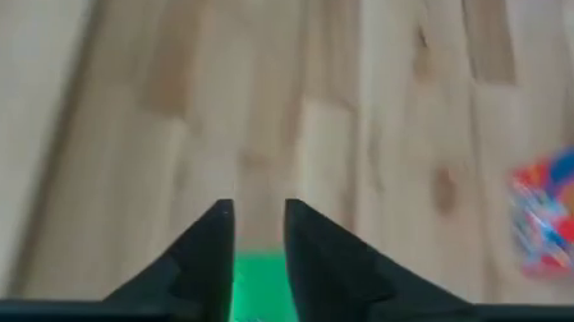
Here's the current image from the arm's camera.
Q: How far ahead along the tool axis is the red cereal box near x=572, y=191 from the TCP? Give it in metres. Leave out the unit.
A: 0.13
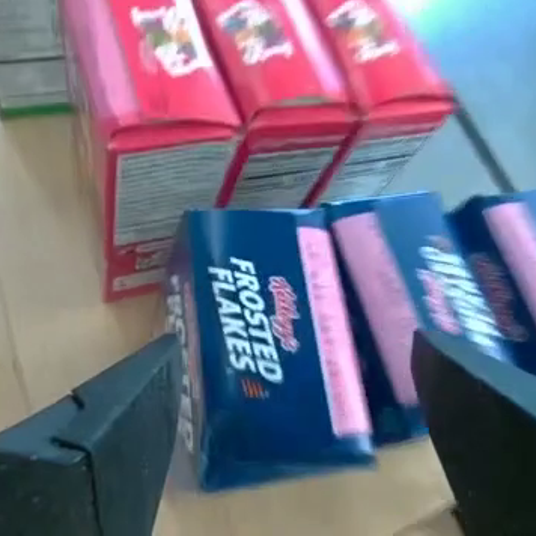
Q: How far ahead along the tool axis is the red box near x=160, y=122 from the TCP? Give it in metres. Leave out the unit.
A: 0.05
